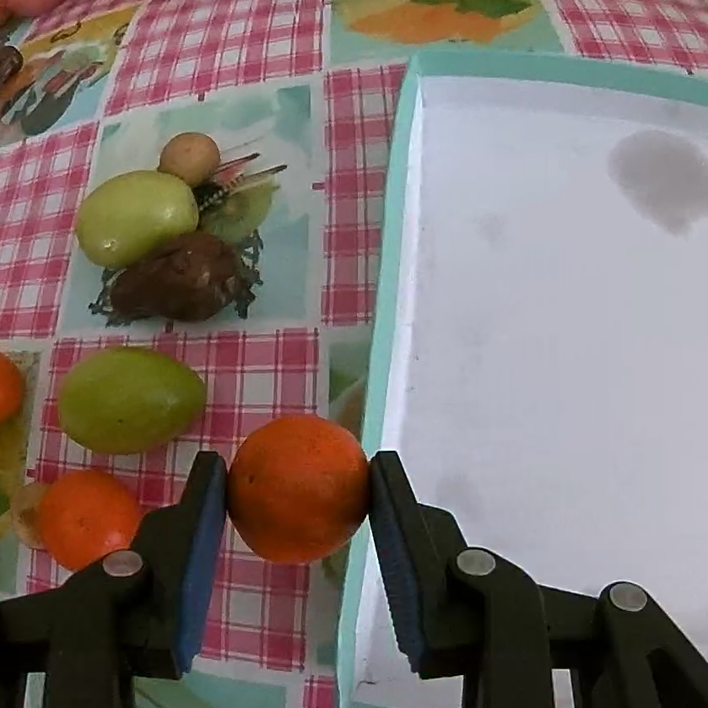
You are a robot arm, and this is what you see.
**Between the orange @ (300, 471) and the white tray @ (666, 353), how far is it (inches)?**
5.5 in

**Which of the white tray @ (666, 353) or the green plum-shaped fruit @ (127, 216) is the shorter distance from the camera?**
The white tray

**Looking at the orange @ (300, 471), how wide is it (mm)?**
29 mm

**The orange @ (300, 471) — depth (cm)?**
10.0 cm

